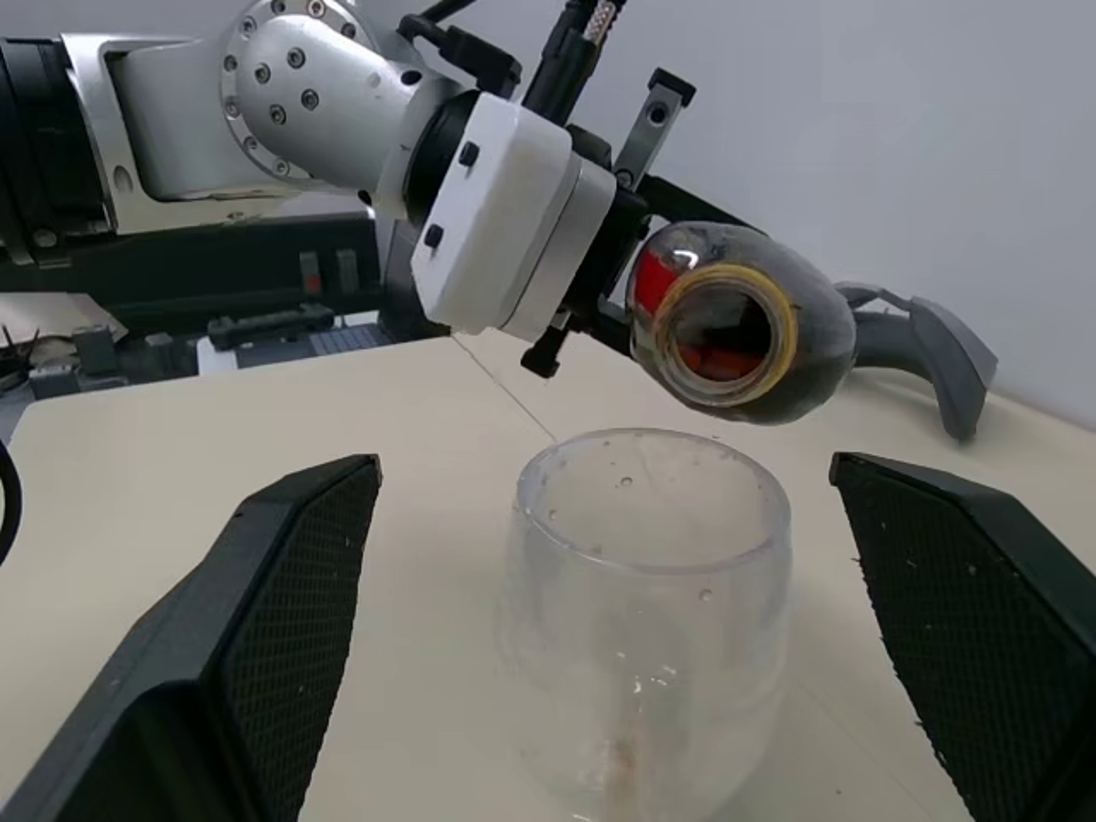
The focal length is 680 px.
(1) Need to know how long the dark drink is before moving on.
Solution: 5.8 cm
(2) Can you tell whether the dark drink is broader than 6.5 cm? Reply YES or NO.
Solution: NO
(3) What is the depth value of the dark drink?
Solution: 14.3 cm
